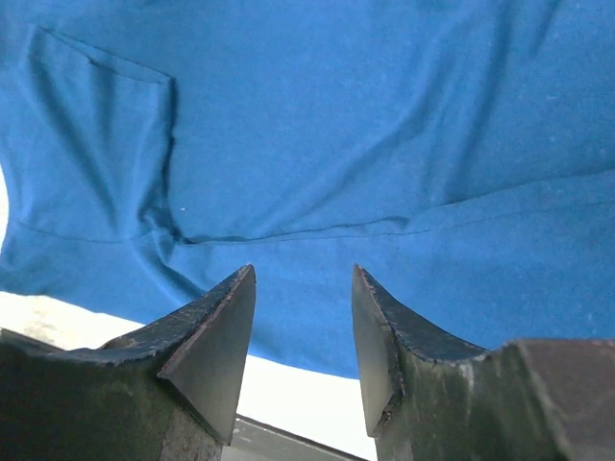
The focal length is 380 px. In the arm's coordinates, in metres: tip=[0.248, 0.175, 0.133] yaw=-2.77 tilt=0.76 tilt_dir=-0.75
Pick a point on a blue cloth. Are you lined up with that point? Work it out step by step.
Blue cloth: at (421, 141)
Going straight down, the gripper lands at: (376, 221)
Error right in the image ≈ 0.026 m
Error up in the image ≈ 0.054 m
Image right, in the arm's axes = (cos(yaw), sin(yaw)) = (cos(-2.77), sin(-2.77)) = (-0.932, -0.363)
Image up, in the arm's axes = (-sin(yaw), cos(yaw)) = (0.363, -0.932)
Move = error right · image right + error up · image up = 0.026 · (-0.932, -0.363) + 0.054 · (0.363, -0.932) = (-0.005, -0.060) m
Target = tip + move = (0.248, 0.175) + (-0.005, -0.060) = (0.243, 0.115) m
Length of the move = √((-0.005)² + (-0.060)²) = 0.060 m
Lined up (within 0.02 m)? 0.060 ≥ 0.02, so no
